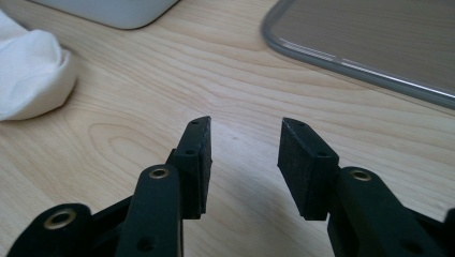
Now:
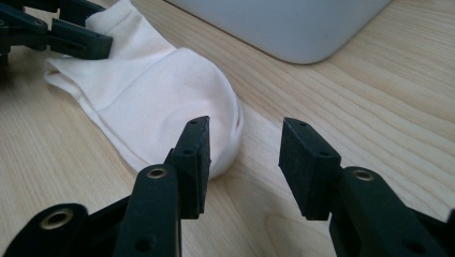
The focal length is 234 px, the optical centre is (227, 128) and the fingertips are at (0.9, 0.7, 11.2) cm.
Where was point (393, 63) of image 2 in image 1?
[198, 17]
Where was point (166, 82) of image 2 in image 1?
[19, 56]
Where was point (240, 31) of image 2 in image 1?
[85, 12]
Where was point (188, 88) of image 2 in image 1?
[37, 57]
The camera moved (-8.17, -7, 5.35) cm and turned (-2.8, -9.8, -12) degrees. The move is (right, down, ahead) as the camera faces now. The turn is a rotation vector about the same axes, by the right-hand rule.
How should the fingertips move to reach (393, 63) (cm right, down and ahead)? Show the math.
Match in image 1: (198, 17)
Lens distortion: small
Corrected for the turn = (198, 17) rotated by (2.8, 9.8, 12) degrees = (263, 3)
Shift in x = 263 - 393 = -130 px
Pixels from centre = 263 - 227 = 36 px
Depth = (focal length × move right - pixels from centre × move ahead) / shift = (234 × (-8.17) - 36 × 5.35) / (-130) = (-1911.78 - 192.6) / (-130) = -2104.38 / (-130) = 16.2 cm
Right of the camera = (x - centre x) × depth / focal length = (393 - 227) × 16.2 / 234 = 11.5 cm
Down from the camera = (y - centre y) × depth / focal length = (63 - 128) × 16.2 / 234 = -4.5 cm
Offset = (right, down, depth) - fingertips = (11.5, -4.5, 16.2) - (0.9, 0.7, 11.2) = (10.6, -5.2, 5.0) cm
Between the fingers? no
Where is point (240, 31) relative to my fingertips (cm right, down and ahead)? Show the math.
Match in image 1: (85, 12)
Lens distortion: small
Corrected for the turn = (85, 12) rotated by (2.8, 9.8, 12) degrees = (158, -15)
Shift in x = 158 - 240 = -82 px
Pixels from centre = 158 - 227 = -69 px
Depth = (focal length × move right - pixels from centre × move ahead) / shift = (234 × (-8.17) - (-69) × 5.35) / (-82) = (-1911.78 - (-369.15)) / (-82) = -1542.63 / (-82) = 18.8 cm
Right of the camera = (x - centre x) × depth / focal length = (240 - 227) × 18.8 / 234 = 1.0 cm
Down from the camera = (y - centre y) × depth / focal length = (31 - 128) × 18.8 / 234 = -7.8 cm
Offset = (right, down, depth) - fingertips = (1.0, -7.8, 18.8) - (0.9, 0.7, 11.2) = (0.1, -8.5, 7.6) cm
Between the fingers? no
